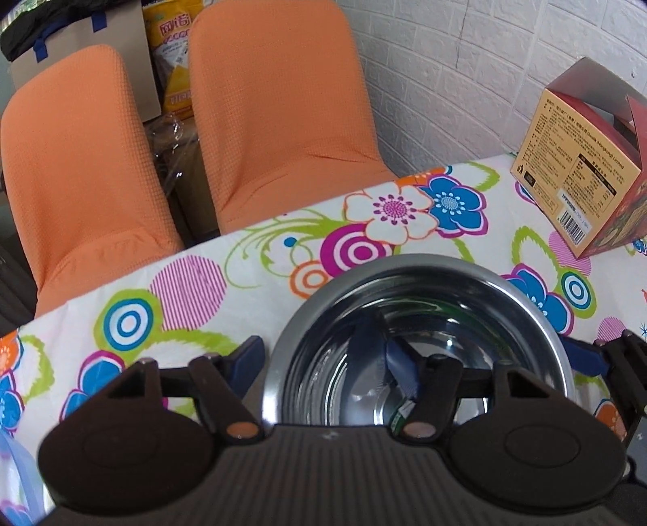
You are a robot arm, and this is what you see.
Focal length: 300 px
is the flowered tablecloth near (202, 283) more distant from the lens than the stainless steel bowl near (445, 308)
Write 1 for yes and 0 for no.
1
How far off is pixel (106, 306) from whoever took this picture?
167 millimeters
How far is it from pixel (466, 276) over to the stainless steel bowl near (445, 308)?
20 millimeters
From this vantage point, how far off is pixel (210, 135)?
496 millimeters
